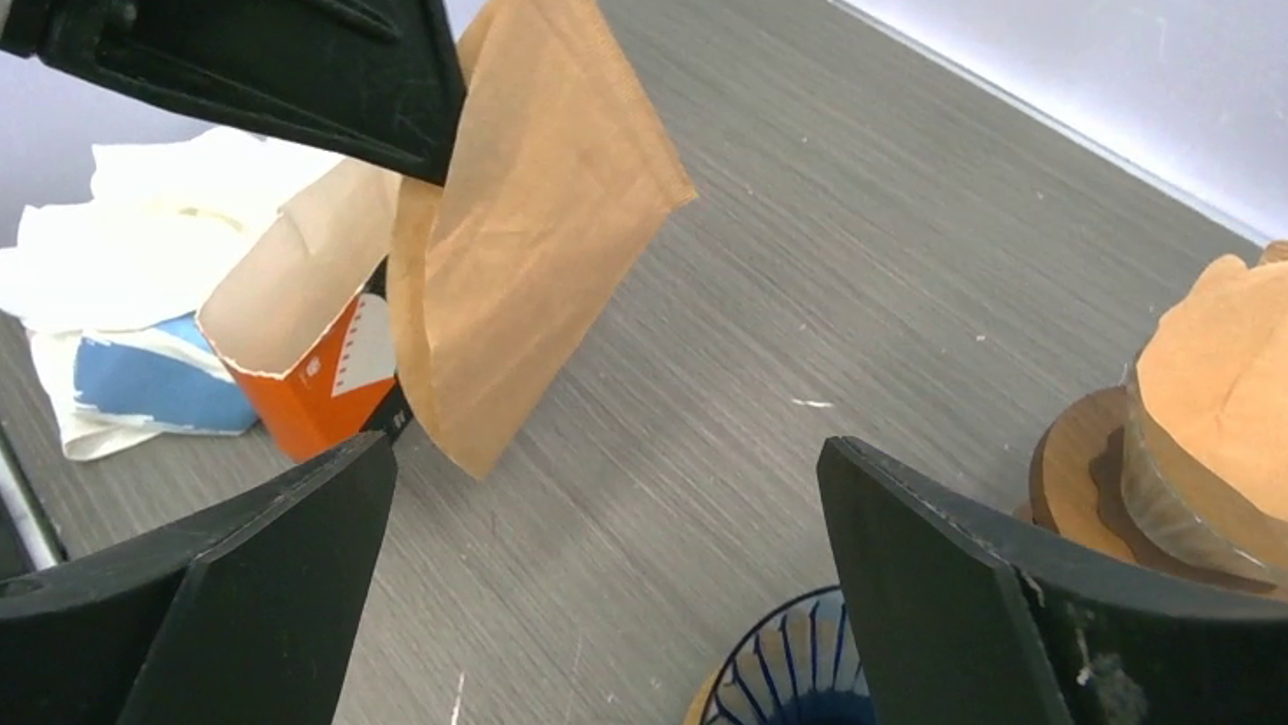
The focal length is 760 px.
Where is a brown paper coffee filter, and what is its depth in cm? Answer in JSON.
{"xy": [1245, 429], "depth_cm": 25.4}
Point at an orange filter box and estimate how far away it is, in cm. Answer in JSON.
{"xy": [293, 316], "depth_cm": 38.8}
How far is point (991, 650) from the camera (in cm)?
8.4
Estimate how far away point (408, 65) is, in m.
0.14
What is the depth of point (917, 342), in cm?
47.8
